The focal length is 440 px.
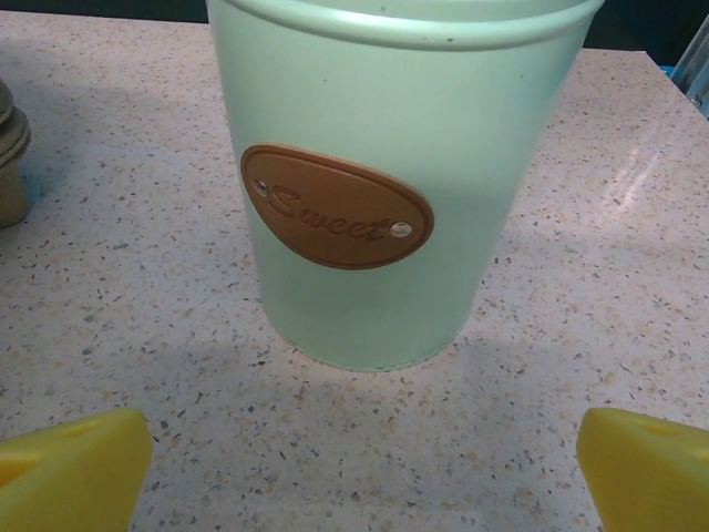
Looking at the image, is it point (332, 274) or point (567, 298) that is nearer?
point (332, 274)

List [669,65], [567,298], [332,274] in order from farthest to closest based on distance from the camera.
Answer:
[669,65]
[567,298]
[332,274]

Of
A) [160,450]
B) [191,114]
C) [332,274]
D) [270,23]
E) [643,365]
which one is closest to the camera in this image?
[270,23]

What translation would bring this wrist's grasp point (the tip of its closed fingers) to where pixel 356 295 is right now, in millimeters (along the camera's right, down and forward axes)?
(-1, -26, 49)

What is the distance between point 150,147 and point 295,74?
22.1cm

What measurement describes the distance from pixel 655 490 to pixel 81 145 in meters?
0.33

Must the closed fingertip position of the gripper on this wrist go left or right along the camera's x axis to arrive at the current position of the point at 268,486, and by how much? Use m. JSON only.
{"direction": "left", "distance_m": 0.033}

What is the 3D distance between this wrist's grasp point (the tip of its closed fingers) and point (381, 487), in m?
0.08

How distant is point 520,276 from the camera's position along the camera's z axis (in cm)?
22.3

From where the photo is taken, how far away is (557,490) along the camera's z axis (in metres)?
0.16

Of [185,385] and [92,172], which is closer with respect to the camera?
[185,385]

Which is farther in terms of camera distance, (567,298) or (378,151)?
(567,298)

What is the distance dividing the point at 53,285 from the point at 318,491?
0.16m

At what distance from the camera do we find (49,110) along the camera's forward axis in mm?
299

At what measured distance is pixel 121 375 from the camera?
0.582 feet

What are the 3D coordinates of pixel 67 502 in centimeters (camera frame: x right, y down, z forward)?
(-4.7, 3.8, 7.0)

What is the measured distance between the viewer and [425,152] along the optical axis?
100mm

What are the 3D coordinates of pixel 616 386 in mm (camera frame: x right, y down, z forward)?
(113, 50, 186)

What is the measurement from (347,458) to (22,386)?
0.13 metres

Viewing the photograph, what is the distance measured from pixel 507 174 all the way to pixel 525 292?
0.12m

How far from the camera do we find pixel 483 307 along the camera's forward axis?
0.21 m

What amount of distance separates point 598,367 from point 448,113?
15.3 centimetres

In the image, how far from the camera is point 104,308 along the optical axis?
198 mm

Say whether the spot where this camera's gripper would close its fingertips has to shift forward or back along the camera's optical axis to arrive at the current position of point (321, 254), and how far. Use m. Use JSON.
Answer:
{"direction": "forward", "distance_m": 0.038}

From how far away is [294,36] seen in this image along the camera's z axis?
0.09 metres

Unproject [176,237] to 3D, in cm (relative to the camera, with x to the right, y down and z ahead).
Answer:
(-9.5, -1.7, 22.8)

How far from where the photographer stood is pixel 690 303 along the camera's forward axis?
0.22 m
